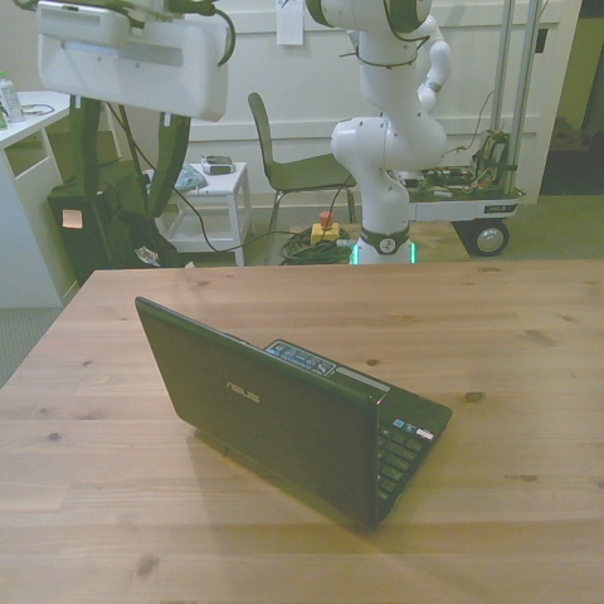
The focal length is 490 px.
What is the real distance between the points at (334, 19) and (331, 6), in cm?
2.5
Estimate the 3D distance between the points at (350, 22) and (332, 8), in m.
0.04
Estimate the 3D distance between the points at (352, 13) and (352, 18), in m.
0.01
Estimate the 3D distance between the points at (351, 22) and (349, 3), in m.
0.03
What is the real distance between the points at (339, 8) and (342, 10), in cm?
0.7
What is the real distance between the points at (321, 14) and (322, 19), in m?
0.01
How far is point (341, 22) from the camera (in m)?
0.83
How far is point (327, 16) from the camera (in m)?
0.83
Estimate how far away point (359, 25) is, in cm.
82.1
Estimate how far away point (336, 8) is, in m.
0.80
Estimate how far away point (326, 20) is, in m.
0.84
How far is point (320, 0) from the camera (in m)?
0.81
